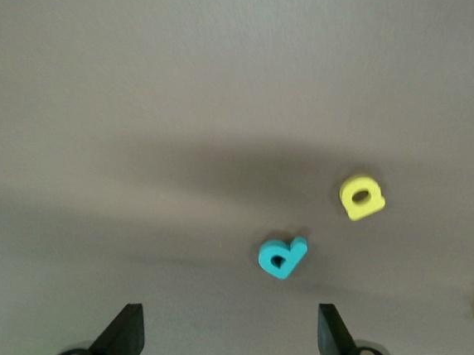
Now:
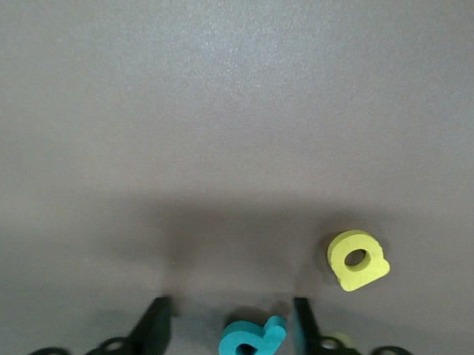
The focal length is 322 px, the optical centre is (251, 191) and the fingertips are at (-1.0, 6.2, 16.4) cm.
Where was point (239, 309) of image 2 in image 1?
[273, 231]
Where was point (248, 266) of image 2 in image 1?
[279, 200]
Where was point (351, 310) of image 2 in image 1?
[355, 234]
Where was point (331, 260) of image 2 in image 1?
[341, 196]
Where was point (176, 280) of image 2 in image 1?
[225, 209]
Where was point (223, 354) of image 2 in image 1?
[261, 262]
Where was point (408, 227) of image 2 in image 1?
[402, 171]
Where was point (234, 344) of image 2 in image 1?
[269, 256]
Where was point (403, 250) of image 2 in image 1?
[396, 189]
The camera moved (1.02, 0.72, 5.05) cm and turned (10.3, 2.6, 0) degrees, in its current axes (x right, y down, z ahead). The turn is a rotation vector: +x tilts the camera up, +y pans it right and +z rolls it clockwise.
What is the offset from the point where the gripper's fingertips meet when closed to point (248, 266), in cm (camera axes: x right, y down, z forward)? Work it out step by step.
Same point in image 1: (279, 200)
Lens distortion: small
Without the rotation = (279, 200) rotated by (-10.3, -2.6, 0) degrees = (265, 259)
Disparity in x = 265 − 248 = 17 px
Pixels from centre = 265 − 251 = 14 px
Depth = (focal length × move right − pixels from centre × move ahead) ÷ disparity = (322 × 1.02 − 14 × 5.05) ÷ 17 = (328.44 − 70.7) ÷ 17 = 257.74 ÷ 17 = 15.2 cm
Right of the camera = (x − centre x) × depth ÷ focal length = (248 − 251) × 15.2 ÷ 322 = -0.1 cm
Down from the camera = (y − centre y) × depth ÷ focal length = (266 − 191) × 15.2 ÷ 322 = 3.5 cm
Offset = (right, down, depth) − fingertips = (-0.1, 3.5, 15.2) − (-1.0, 6.2, 16.4) = (0.9, -2.7, -1.2) cm
Would closing now pinch that exact spot? no
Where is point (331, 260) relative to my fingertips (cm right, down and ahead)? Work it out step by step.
Same point in image 1: (341, 196)
Lens distortion: small
Without the rotation = (341, 196) rotated by (-10.3, -2.6, 0) degrees = (327, 254)
Disparity in y = 254 − 260 = -6 px, too small to triangulate
Depth ≈ 14.5 cm
Right of the camera = (x − centre x) × depth ÷ focal length = (331 − 251) × 14.5 ÷ 322 = 3.6 cm
Down from the camera = (y − centre y) × depth ÷ focal length = (260 − 191) × 14.5 ÷ 322 = 3.1 cm
Offset = (right, down, depth) − fingertips = (3.6, 3.1, 14.5) − (-1.0, 6.2, 16.4) = (4.6, -3.1, -1.9) cm
Would closing now pinch that exact spot? no
